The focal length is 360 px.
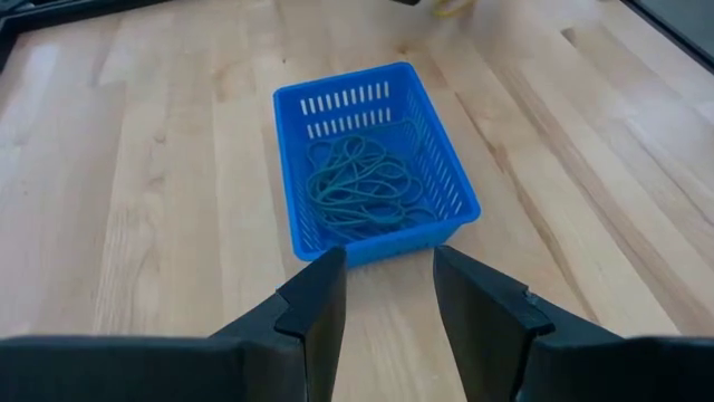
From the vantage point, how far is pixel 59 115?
380 mm

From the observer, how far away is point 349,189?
276 millimetres

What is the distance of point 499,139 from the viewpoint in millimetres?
313

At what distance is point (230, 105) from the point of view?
36.6 centimetres

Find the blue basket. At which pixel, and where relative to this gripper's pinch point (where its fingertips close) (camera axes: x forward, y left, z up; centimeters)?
(374, 168), offset (18.2, -0.2, 4.8)

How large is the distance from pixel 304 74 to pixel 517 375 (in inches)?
14.54

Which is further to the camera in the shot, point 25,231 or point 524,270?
point 25,231

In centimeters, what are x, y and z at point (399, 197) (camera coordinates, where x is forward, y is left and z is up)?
(28.0, -3.1, 0.6)

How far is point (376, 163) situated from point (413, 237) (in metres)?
0.097

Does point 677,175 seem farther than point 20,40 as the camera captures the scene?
No

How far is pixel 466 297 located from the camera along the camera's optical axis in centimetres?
8.5

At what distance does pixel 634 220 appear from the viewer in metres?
0.262

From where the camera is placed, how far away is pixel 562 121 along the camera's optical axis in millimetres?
317

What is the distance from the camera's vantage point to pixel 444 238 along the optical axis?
0.782ft

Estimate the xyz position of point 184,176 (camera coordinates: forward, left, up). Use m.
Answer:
(0.321, 0.156, 0.025)

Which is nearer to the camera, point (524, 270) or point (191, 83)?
point (524, 270)

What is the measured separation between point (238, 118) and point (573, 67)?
0.334 m

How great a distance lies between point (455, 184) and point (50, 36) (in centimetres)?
55.5
